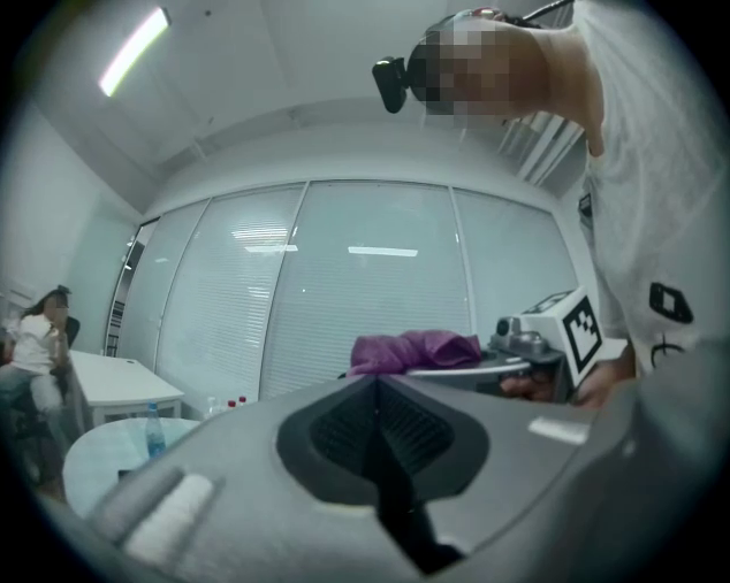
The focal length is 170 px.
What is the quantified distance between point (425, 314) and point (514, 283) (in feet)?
2.123

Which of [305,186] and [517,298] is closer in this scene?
[517,298]

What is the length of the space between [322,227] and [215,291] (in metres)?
0.870

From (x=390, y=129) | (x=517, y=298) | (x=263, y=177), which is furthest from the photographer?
(x=390, y=129)

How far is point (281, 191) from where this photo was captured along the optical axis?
1.246 metres

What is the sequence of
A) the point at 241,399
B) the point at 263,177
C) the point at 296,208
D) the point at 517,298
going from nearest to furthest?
the point at 241,399 < the point at 517,298 < the point at 296,208 < the point at 263,177

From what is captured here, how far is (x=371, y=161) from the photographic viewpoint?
49.85 inches

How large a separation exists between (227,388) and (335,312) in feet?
2.661

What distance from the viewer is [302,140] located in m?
1.450

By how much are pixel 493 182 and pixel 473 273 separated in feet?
3.287

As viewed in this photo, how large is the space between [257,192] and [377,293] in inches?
54.89

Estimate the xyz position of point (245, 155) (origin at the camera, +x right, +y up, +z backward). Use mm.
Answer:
(-1387, 1566, -1471)

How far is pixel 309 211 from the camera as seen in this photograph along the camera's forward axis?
1141 millimetres

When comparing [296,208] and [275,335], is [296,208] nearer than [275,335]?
No

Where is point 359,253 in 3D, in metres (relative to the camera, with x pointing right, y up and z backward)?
(-0.031, 0.226, -1.013)

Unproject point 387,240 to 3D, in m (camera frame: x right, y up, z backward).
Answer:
(0.137, 0.311, -1.032)

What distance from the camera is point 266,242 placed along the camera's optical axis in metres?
1.083

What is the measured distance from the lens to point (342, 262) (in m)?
0.999

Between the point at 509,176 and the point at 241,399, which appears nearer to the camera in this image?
the point at 241,399

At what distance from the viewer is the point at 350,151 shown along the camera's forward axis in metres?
1.330

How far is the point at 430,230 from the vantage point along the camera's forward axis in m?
1.043

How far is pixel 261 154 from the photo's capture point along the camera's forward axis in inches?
56.44

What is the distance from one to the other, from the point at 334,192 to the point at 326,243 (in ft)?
1.513
